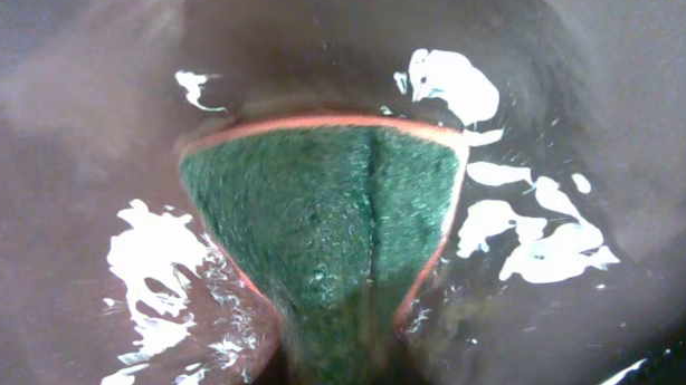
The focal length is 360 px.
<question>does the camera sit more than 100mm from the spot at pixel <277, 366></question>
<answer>no</answer>
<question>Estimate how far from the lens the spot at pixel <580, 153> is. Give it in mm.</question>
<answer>roughly 86mm</answer>
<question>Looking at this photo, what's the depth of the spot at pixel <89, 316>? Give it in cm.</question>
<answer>roughly 9cm</answer>
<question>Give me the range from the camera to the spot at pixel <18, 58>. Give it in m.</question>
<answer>roughly 0.08m</answer>
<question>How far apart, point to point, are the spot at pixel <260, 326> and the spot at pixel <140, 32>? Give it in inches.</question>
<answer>roughly 3in</answer>
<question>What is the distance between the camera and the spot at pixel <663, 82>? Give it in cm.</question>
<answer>roughly 8cm</answer>
